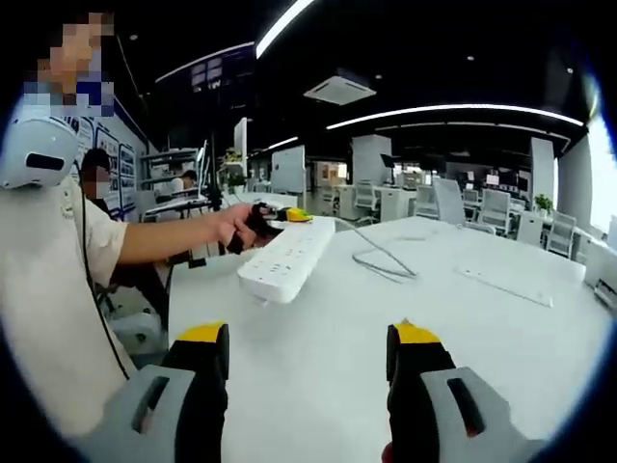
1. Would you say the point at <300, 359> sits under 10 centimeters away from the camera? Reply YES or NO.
NO
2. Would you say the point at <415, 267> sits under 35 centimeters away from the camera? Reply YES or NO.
NO
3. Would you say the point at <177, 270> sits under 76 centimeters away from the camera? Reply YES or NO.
YES
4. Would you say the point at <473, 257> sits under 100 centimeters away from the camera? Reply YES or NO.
YES
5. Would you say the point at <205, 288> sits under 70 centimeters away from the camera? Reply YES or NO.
YES
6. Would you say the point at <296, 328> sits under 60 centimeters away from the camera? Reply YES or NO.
YES
